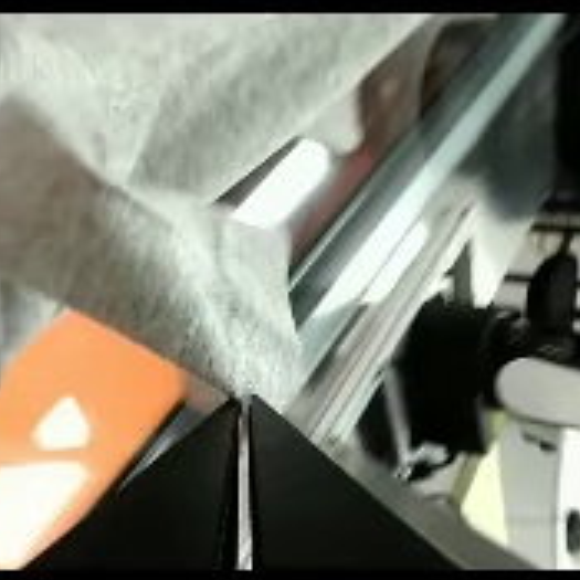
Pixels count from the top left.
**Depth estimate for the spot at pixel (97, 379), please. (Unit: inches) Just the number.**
16.6

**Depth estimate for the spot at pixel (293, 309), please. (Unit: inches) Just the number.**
22.9

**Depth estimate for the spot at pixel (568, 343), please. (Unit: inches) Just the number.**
27.2

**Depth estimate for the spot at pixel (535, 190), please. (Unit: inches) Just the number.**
42.5

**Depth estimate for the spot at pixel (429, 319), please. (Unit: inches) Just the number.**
28.6

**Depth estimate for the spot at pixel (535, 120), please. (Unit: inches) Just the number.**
40.3

